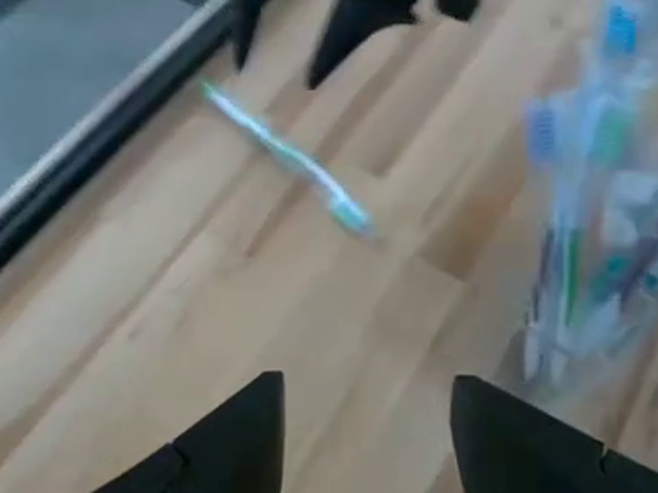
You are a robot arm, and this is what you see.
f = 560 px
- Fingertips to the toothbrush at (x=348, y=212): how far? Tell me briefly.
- Roughly 30.7 cm.
